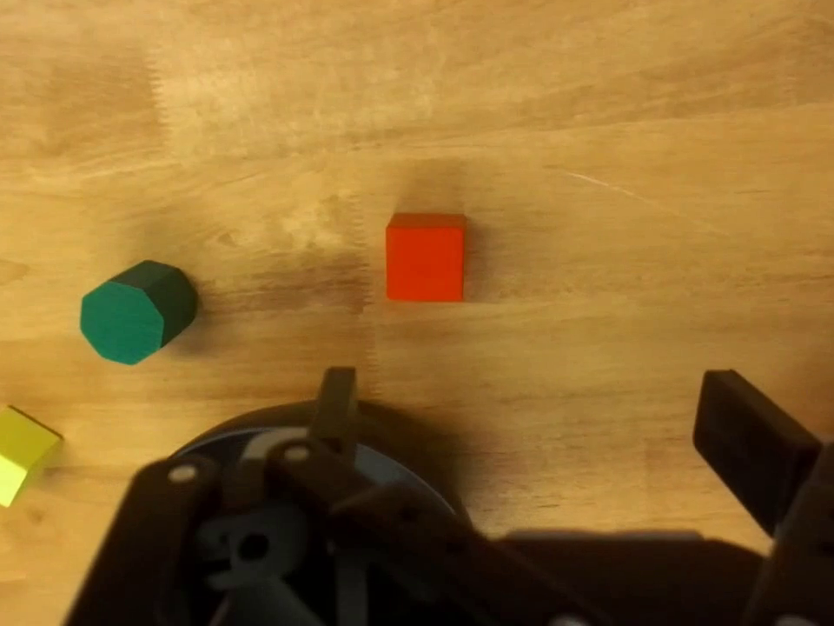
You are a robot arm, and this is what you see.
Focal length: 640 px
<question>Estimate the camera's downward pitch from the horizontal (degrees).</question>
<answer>70</answer>
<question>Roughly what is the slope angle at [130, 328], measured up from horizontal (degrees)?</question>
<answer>2</answer>
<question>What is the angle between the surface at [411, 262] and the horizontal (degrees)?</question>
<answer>2</answer>
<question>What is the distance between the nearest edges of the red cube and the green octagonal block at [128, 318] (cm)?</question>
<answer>9.5</answer>
